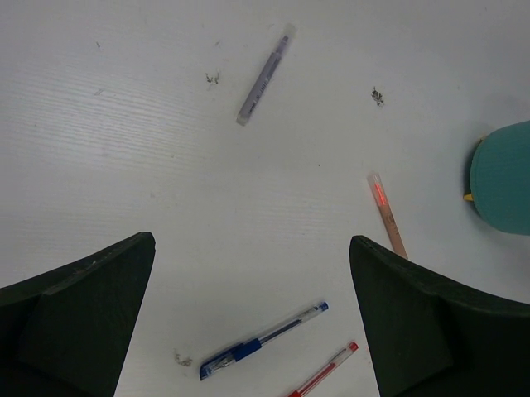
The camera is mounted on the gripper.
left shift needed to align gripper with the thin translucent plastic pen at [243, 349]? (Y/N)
Y
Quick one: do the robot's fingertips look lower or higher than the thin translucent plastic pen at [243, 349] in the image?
The robot's fingertips are higher in the image.
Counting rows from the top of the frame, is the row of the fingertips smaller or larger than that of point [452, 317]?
The row number is smaller for the fingertips.
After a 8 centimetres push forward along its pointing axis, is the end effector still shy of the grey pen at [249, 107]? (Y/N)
Y
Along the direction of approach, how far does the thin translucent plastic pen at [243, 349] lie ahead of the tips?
The thin translucent plastic pen at [243, 349]: 0.9 centimetres.
